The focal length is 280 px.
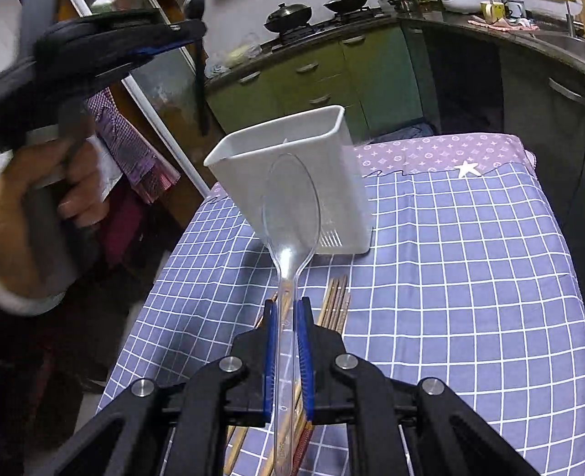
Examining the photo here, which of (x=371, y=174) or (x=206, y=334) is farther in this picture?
(x=371, y=174)

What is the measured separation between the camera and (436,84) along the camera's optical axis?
3.876 feet

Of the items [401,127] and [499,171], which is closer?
[499,171]

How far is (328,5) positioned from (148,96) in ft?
4.036

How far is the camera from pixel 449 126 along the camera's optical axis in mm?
1275

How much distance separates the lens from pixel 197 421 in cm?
5.6

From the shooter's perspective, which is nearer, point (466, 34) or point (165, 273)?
point (165, 273)

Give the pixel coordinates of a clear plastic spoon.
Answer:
(292,213)

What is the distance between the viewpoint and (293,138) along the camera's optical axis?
280 millimetres

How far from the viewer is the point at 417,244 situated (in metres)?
0.294

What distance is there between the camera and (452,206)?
12.04 inches

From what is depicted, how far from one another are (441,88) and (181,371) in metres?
1.540

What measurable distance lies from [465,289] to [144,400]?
0.274m

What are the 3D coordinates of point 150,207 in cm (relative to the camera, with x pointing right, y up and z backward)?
(-81.2, 17.8, -145.7)

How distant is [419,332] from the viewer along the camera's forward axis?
0.230 metres

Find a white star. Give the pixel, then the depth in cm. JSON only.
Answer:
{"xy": [467, 168], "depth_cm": 33.6}

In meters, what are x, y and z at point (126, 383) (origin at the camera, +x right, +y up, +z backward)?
(-0.238, -0.209, -0.314)

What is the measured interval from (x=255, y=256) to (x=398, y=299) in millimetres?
204

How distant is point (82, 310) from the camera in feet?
4.234
